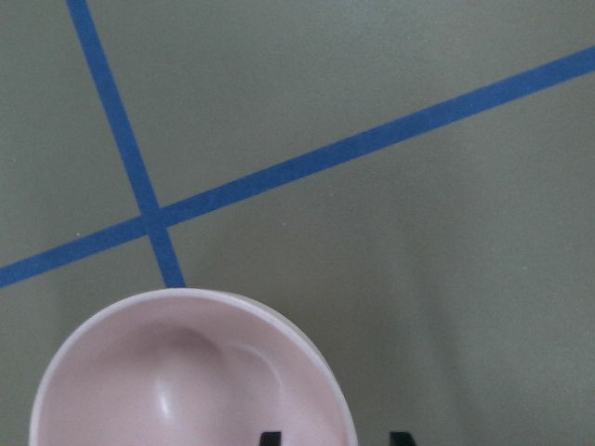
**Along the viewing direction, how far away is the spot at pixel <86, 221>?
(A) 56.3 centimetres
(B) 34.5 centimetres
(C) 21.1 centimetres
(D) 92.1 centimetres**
(C)

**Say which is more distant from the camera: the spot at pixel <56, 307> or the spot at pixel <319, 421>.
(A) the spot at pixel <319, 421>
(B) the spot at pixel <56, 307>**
(B)

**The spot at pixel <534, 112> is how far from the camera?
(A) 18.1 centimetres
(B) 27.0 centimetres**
(A)

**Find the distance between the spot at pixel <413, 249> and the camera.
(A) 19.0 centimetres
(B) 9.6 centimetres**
(A)

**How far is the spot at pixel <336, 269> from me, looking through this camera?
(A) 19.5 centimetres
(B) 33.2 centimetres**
(A)

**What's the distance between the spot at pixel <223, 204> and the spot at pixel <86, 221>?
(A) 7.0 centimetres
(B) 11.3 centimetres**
(A)

